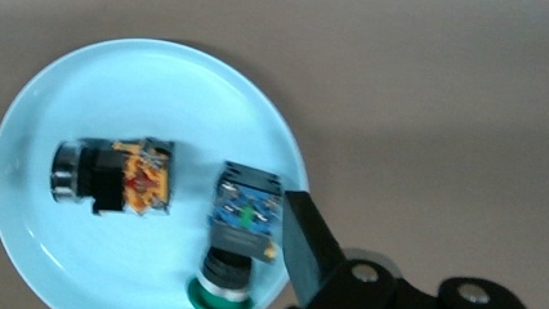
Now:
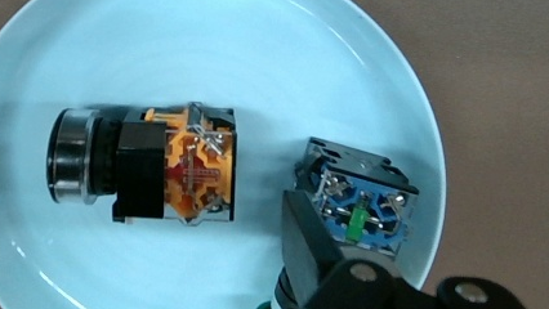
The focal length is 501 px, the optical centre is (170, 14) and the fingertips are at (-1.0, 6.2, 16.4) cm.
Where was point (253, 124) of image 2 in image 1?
[186, 151]
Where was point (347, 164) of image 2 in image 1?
[243, 178]
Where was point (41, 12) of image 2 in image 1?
[49, 78]
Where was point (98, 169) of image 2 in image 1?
[83, 180]
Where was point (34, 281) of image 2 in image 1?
[39, 254]
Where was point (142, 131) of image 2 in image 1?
[110, 156]
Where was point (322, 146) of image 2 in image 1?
[231, 166]
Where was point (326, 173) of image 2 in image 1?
[228, 184]
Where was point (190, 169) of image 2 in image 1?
[141, 181]
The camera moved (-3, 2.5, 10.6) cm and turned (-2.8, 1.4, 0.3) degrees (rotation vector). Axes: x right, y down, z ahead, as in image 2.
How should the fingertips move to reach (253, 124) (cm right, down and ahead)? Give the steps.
Match in image 1: (186, 151)
Lens distortion: small
Without the rotation = (186, 151) rotated by (2.8, -1.4, -0.3) degrees = (174, 125)
Parallax in x = 174 − 253 = -79 px
Pixels from centre = 174 − 170 = 4 px
Depth = (focal length × move right − pixels from centre × move ahead) / parallax = (501 × (-3) − 4 × 10.6) / (-79) = (-1503 − 42.4) / (-79) = -1545.4 / (-79) = 19.6 cm
Right of the camera = (x − centre x) × depth / focal length = (253 − 170) × 19.6 / 501 = 3.2 cm
Down from the camera = (y − centre y) × depth / focal length = (124 − 14) × 19.6 / 501 = 4.3 cm
From the fingertips = (right, down, depth) − fingertips = (3.2, 4.3, 19.6) − (-1.0, 6.2, 16.4) = (4.2, -1.9, 3.2) cm
If I closed now, would that point be between the fingertips? no
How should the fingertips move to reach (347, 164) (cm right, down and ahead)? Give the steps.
Match in image 1: (243, 178)
Lens distortion: small
Without the rotation = (243, 178) rotated by (2.8, -1.4, -0.3) degrees = (230, 150)
Parallax in x = 230 − 347 = -117 px
Pixels from centre = 230 − 170 = 60 px
Depth = (focal length × move right − pixels from centre × move ahead) / parallax = (501 × (-3) − 60 × 10.6) / (-117) = (-1503 − 636) / (-117) = -2139 / (-117) = 18.3 cm
Right of the camera = (x − centre x) × depth / focal length = (347 − 170) × 18.3 / 501 = 6.5 cm
Down from the camera = (y − centre y) × depth / focal length = (164 − 14) × 18.3 / 501 = 5.5 cm
From the fingertips = (right, down, depth) − fingertips = (6.5, 5.5, 18.3) − (-1.0, 6.2, 16.4) = (7.5, -0.7, 1.9) cm
If I closed now, would that point be between the fingertips? no
